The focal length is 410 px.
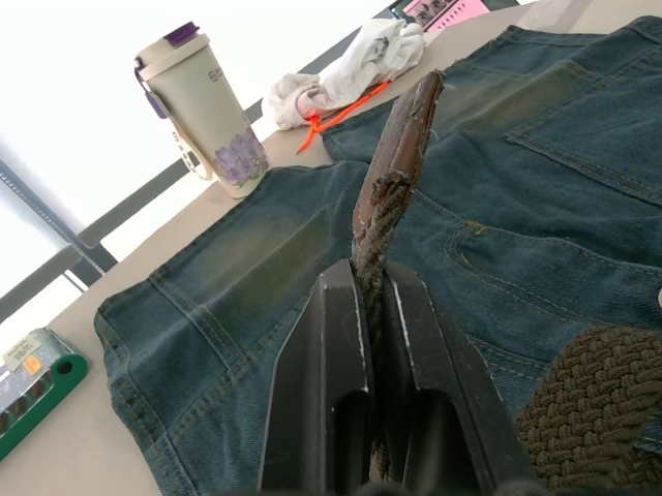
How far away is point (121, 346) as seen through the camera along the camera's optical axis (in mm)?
346

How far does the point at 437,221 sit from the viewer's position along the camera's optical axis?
0.279 m

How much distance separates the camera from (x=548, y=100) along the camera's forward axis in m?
0.337

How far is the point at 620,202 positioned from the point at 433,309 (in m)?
0.214

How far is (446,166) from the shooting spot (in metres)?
0.318

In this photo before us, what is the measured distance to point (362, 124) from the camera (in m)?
0.478

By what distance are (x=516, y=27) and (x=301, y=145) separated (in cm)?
30.1

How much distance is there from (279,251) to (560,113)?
0.823ft

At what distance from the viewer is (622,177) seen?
0.238 m

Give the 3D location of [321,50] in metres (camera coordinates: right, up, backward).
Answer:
(-0.013, 0.424, -0.870)

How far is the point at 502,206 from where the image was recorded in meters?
0.263

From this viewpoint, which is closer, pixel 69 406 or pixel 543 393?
pixel 543 393

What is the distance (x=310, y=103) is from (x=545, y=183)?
388 mm

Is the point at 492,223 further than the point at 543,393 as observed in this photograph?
Yes

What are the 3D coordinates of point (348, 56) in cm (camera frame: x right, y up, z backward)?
(3.0, 27.5, -58.3)

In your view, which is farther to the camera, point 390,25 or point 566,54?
point 390,25

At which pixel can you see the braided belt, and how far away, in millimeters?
(398,144), 84 millimeters

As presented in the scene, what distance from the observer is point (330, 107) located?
0.564 meters
